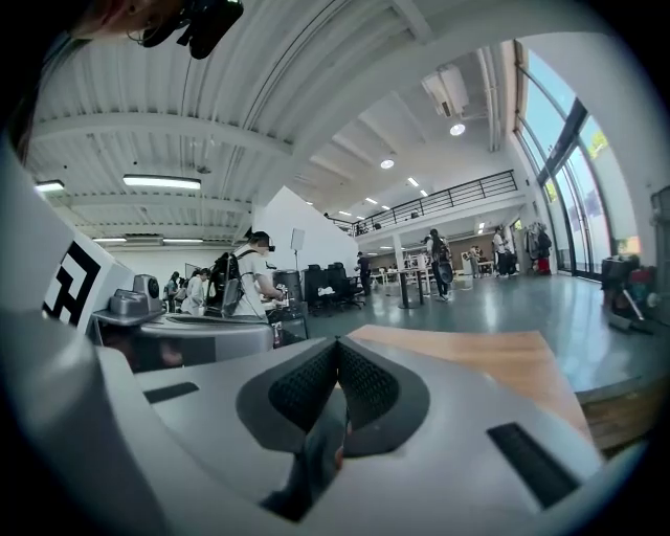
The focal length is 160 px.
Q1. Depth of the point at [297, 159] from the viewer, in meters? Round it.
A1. Its depth is about 1.8 metres.

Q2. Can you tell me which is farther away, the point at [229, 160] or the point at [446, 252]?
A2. the point at [446, 252]

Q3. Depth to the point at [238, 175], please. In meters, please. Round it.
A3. Around 2.2 metres.

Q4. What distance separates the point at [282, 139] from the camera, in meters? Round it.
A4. Somewhere near 1.7 metres.

